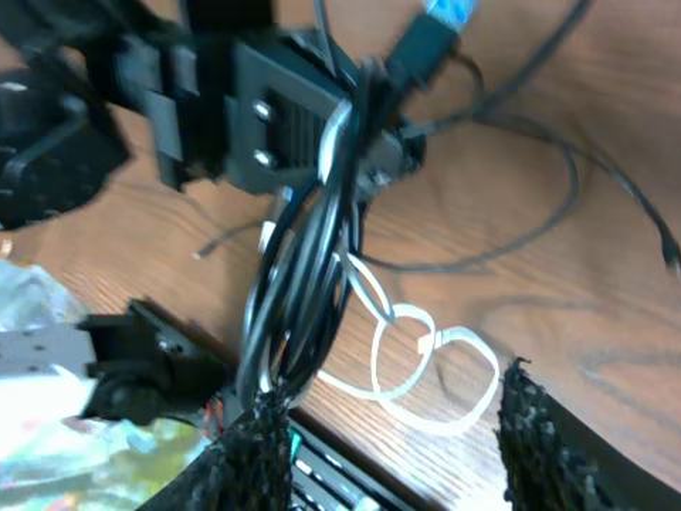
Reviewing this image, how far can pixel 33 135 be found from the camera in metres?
0.23

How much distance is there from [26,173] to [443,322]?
0.33m

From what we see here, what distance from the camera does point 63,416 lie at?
1.248ft

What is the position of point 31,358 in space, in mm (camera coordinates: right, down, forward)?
(-233, 78, 368)

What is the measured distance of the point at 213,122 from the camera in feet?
0.65

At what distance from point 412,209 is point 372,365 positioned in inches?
6.42

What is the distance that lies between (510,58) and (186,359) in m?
0.46

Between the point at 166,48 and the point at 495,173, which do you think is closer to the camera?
the point at 166,48

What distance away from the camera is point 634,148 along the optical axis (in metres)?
0.37

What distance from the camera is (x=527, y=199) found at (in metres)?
0.41

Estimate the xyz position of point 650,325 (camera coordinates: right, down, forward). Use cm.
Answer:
(23.5, 5.3, 32.9)

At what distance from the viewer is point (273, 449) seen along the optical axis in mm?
91

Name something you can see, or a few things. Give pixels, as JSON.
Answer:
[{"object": "black strands", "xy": [304, 270]}]

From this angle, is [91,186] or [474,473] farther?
[474,473]

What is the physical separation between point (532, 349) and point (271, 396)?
0.33 meters

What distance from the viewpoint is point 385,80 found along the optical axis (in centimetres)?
15.8

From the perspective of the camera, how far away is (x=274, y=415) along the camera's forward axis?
9.2cm

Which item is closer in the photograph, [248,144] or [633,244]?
[248,144]
